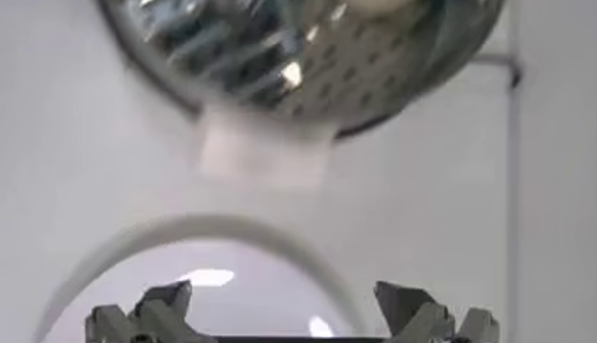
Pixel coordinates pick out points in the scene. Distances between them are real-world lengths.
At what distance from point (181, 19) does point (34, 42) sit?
7.91 inches

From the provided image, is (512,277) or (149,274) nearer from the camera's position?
(149,274)

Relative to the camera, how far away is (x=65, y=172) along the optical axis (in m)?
0.447

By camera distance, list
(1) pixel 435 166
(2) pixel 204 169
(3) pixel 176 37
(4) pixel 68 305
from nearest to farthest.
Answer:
1. (3) pixel 176 37
2. (4) pixel 68 305
3. (2) pixel 204 169
4. (1) pixel 435 166

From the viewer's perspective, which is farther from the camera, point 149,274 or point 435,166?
point 435,166

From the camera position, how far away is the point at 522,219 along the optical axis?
1.855ft

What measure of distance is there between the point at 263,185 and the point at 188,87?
21.1 centimetres

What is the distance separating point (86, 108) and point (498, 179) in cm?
45.2

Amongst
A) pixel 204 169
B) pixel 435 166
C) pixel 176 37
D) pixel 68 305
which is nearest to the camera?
pixel 176 37

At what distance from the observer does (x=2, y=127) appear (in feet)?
1.439

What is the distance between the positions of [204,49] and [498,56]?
15.43 inches

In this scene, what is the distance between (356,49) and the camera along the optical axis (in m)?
0.384

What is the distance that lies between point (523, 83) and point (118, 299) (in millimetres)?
504

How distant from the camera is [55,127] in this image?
1.479ft

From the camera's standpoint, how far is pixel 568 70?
0.608 m

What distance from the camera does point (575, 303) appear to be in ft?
1.815

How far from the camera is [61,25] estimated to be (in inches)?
18.43

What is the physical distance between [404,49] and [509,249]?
0.303m

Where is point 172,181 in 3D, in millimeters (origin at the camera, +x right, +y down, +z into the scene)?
(-124, 9, 472)

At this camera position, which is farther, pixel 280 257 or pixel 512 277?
pixel 512 277

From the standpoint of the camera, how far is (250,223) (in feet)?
1.599

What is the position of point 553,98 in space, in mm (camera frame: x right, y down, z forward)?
(296, -85, 594)

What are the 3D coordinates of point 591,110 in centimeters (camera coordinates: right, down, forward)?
(34.7, -7.3, 60.7)
